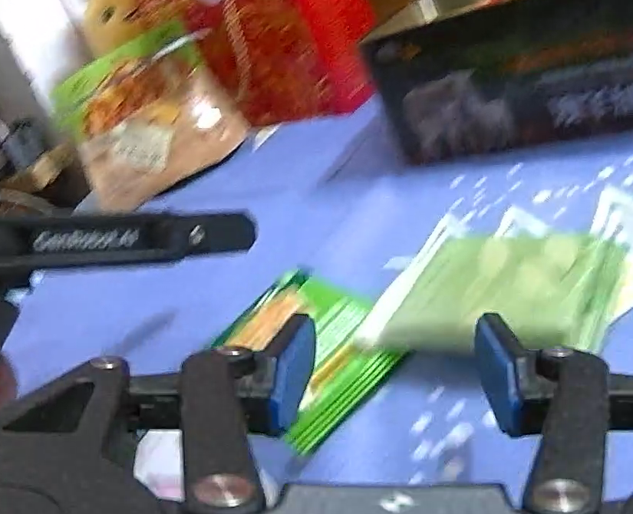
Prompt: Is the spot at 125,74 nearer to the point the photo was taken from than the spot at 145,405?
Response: no

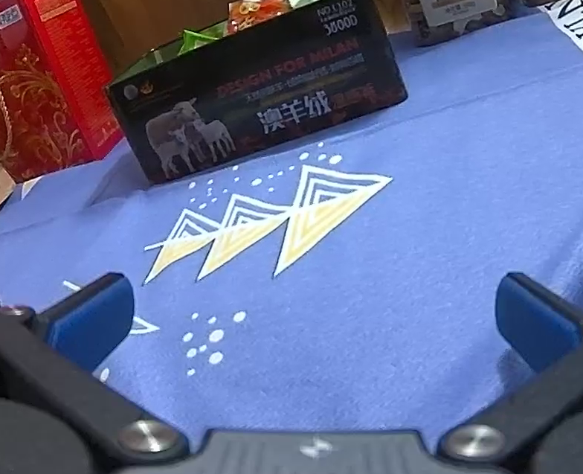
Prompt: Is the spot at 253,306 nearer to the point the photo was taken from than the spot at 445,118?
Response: yes

